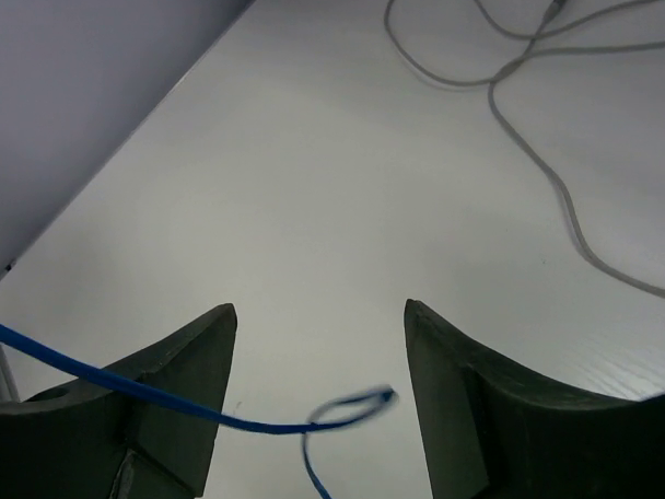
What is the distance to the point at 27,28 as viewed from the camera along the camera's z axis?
0.544 metres

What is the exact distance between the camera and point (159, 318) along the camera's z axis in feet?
1.419

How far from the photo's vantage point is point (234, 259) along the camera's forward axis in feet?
1.395

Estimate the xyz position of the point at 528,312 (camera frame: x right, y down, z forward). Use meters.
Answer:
(0.134, 0.043, 0.292)

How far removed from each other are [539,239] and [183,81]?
0.536 meters

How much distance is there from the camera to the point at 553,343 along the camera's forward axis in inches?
10.90

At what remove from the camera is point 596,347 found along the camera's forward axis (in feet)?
0.872

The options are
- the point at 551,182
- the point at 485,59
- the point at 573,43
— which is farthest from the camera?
the point at 485,59

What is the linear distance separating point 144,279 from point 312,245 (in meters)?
0.203

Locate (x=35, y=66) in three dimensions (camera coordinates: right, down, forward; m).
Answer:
(-0.390, -0.240, 0.566)

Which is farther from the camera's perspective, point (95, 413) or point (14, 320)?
point (14, 320)

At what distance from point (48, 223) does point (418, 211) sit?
59.2cm

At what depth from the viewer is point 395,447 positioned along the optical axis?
0.948 ft

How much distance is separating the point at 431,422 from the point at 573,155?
0.292m

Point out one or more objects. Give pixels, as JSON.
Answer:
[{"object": "grey cable", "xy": [549, 173]}, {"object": "blue cable", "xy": [147, 390]}]

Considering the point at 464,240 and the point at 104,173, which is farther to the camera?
the point at 104,173

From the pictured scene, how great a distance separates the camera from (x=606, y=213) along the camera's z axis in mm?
299

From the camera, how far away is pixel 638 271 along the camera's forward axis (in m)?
0.275
